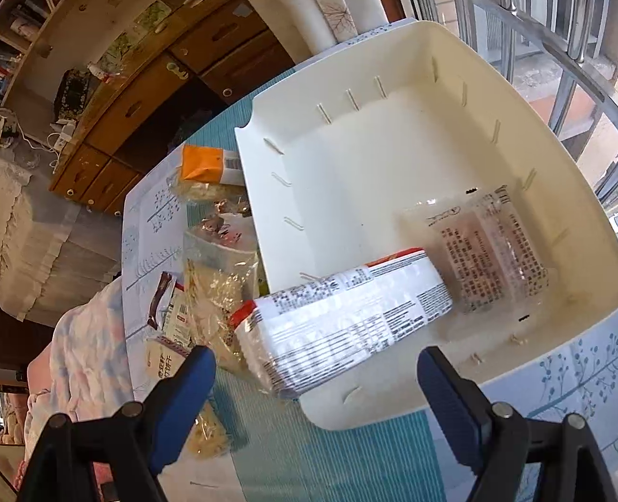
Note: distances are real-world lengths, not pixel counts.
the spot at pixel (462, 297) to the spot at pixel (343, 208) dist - 15 cm
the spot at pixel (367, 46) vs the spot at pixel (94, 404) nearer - the spot at pixel (367, 46)
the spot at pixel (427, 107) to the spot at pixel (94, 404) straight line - 110 cm
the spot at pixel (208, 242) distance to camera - 26 cm
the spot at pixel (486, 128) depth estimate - 25 cm
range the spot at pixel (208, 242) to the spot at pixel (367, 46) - 26 cm
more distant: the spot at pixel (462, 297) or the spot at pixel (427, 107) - the spot at pixel (427, 107)
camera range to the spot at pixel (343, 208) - 30 cm
